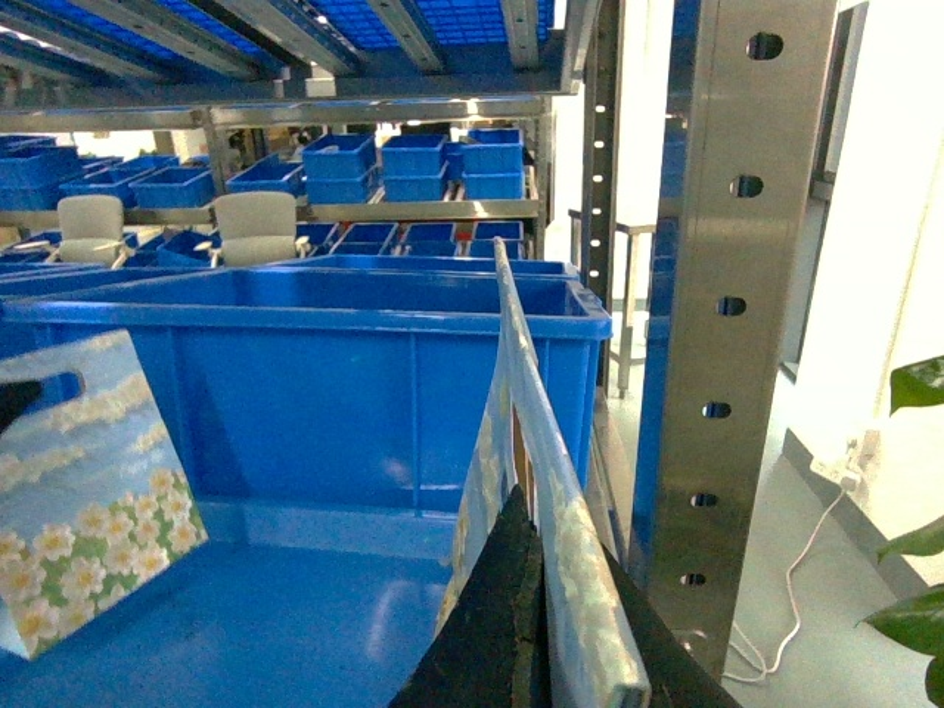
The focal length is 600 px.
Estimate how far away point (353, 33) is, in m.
0.839
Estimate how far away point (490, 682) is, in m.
0.061
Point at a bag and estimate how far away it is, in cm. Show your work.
Location: (89, 503)
Opposite edges: (103, 332), (103, 609)
Apparent size = 609 − 332 = 277 px
Physical size ≈ 17.1 cm
Distance from the camera = focal length × physical size / apparent size = 600 × 17.1 / 277 = 37.0 cm
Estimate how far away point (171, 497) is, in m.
0.402
